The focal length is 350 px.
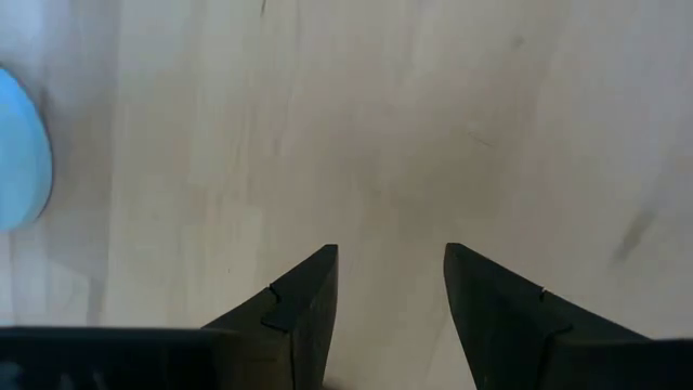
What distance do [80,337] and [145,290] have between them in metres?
0.189

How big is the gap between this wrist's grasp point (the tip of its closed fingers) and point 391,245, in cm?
4.8

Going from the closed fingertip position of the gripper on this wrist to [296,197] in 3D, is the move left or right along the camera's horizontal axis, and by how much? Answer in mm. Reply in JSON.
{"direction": "left", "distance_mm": 35}

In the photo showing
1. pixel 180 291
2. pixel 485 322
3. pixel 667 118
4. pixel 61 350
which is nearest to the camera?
pixel 61 350

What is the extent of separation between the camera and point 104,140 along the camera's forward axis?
185 millimetres

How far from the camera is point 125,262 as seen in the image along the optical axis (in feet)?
0.649

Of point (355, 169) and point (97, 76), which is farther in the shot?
point (97, 76)

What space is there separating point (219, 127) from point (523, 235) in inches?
5.66

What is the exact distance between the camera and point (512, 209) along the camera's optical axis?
14.1 cm

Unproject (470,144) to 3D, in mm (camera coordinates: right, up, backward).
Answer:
(48, 22, -140)

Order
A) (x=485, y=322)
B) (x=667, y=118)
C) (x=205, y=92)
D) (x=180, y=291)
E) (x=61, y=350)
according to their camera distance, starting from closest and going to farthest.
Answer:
(x=61, y=350) → (x=485, y=322) → (x=667, y=118) → (x=205, y=92) → (x=180, y=291)

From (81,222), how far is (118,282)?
0.040 m

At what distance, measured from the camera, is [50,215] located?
204 millimetres

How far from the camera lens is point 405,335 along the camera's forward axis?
163 mm

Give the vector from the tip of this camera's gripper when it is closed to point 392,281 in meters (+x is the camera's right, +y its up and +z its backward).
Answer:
(0.009, -0.018, -0.050)

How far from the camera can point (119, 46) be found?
172mm

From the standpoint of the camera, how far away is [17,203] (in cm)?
18.9

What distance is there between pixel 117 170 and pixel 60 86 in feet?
0.178

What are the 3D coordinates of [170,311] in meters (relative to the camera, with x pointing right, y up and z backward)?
(-0.101, -0.063, -0.196)

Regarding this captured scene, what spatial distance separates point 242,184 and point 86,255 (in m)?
0.115

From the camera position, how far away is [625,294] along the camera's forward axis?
5.36 inches

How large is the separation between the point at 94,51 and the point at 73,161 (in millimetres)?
62

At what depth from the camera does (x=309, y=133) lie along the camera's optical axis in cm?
15.6

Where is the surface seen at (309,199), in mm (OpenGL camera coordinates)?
(-19, 0, -162)

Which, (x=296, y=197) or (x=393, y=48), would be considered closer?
(x=393, y=48)

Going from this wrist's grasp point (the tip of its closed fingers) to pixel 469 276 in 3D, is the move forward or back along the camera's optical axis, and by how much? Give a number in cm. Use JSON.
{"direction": "back", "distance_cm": 2.6}
